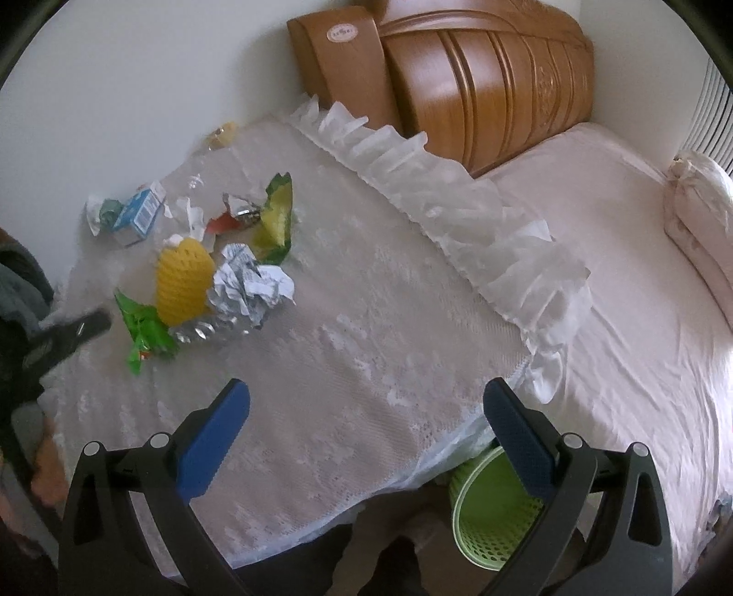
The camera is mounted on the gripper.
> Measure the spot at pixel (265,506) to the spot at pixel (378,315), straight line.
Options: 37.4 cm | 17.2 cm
17.2 cm
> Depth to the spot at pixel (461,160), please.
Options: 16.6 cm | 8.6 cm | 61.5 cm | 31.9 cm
61.5 cm
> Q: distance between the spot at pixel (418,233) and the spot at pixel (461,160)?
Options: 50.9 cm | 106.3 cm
50.9 cm
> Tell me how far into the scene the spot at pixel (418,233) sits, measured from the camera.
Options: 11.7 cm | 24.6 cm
24.6 cm
